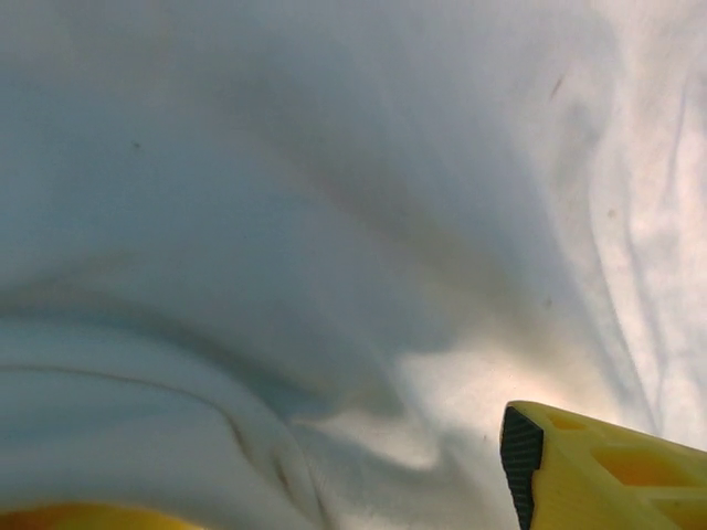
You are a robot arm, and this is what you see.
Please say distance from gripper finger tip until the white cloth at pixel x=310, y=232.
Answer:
The fingertips are 4.3 cm from the white cloth at pixel x=310, y=232.
